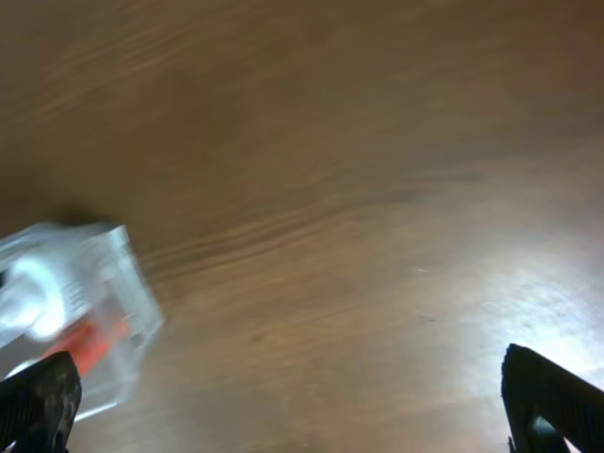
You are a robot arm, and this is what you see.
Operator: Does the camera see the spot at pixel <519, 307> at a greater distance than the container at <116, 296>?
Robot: Yes
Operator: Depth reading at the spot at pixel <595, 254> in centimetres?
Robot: About 34.9 cm
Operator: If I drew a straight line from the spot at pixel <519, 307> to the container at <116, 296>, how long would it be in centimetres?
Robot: About 32.9 cm
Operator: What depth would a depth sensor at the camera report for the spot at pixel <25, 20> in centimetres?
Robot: About 31.9 cm
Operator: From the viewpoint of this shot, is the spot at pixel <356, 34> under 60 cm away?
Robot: Yes
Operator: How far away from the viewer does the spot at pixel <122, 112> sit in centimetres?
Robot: About 33.1 cm
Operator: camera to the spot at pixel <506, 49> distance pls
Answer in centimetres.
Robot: About 32.2 cm
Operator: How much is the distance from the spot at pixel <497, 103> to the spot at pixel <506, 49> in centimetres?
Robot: About 4.0 cm
